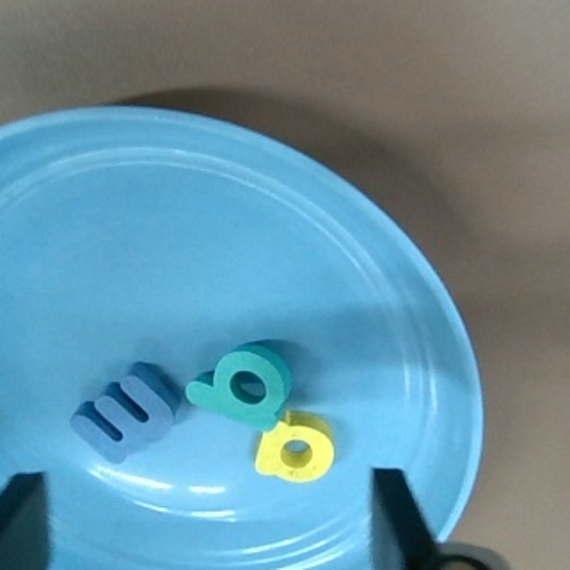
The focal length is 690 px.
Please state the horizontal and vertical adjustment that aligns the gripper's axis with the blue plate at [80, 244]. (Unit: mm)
Left 44mm and up 55mm
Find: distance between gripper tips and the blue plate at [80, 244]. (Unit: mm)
Roughly 89mm
